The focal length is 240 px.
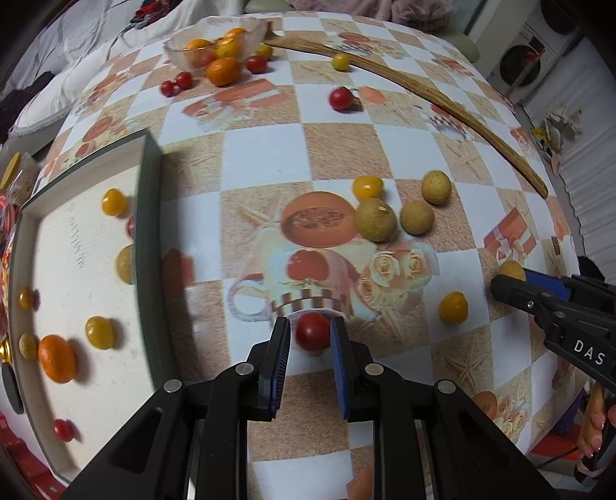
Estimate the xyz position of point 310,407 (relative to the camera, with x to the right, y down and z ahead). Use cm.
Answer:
(0.0, 9.0, 12.7)

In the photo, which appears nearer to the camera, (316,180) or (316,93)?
(316,180)

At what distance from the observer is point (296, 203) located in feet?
0.522

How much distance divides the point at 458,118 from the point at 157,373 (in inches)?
14.40

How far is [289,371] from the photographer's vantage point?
13.2 cm

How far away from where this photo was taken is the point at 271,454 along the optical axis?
11.6 cm

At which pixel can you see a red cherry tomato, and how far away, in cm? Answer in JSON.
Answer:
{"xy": [312, 331], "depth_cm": 13.0}

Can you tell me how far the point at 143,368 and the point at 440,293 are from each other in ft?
0.701

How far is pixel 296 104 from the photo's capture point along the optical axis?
0.607 feet

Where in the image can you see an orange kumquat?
[57, 358]

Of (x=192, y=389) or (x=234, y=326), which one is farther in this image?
(x=234, y=326)

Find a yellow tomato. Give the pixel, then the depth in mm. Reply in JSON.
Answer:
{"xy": [367, 187], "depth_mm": 149}

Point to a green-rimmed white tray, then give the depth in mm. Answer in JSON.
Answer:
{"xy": [148, 215], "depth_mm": 128}

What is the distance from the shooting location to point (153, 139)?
0.138 meters

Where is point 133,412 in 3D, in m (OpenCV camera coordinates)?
(-0.125, 0.106, 0.107)

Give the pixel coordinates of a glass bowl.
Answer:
(211,40)

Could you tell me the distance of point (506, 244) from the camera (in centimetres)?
17.1

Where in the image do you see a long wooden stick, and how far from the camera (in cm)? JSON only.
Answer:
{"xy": [423, 92], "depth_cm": 20.3}

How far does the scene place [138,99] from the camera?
0.180 m

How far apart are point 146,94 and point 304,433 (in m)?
0.377

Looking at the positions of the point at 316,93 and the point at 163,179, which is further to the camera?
the point at 316,93

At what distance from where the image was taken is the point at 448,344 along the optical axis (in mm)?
144

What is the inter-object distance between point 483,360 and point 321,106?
0.263 m
